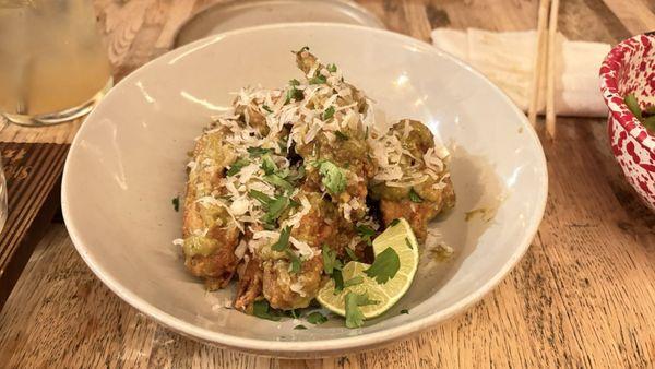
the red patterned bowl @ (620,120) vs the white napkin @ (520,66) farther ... the white napkin
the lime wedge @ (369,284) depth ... 0.370 m
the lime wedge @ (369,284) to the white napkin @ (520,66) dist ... 0.246 m
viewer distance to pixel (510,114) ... 0.427 m
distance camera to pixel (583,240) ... 0.432 m
